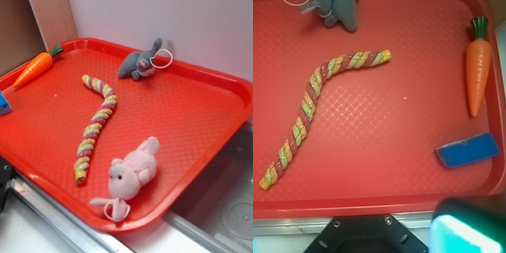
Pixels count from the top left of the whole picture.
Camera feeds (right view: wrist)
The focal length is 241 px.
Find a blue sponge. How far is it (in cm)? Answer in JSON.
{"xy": [469, 150], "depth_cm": 27.7}
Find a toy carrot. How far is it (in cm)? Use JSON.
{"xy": [478, 72], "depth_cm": 28.2}
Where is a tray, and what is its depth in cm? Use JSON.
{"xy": [416, 115], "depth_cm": 29.7}
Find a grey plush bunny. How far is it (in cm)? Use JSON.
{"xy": [335, 3], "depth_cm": 28.5}
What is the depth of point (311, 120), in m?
0.291
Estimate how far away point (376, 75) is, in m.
0.302
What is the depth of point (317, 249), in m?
0.257
